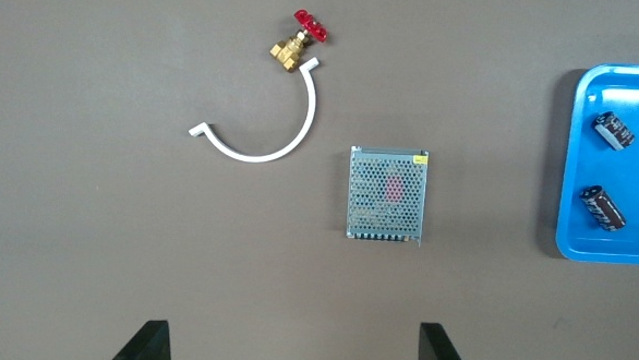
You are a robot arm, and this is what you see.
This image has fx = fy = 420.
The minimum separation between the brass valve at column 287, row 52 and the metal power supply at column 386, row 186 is 12.9 cm.
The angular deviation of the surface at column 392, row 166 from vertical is 87 degrees.
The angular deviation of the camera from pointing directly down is 8 degrees.
